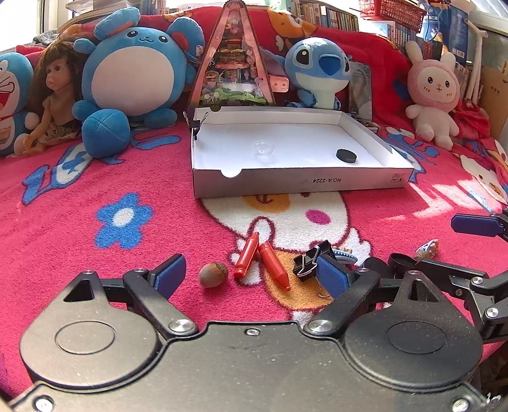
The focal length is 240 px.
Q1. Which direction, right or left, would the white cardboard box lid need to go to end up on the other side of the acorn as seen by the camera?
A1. left

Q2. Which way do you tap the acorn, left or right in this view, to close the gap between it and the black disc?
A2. right

